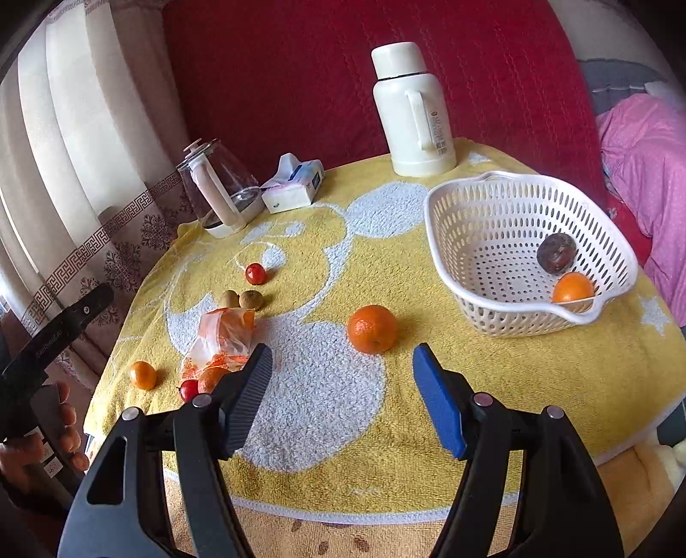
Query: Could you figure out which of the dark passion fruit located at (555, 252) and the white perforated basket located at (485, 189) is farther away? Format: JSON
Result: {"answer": "white perforated basket"}
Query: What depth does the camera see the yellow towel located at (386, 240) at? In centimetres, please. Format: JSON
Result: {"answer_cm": 32}
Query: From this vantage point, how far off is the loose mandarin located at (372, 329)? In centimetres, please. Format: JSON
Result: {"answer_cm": 19}
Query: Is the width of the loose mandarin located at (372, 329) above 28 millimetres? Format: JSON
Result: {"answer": true}
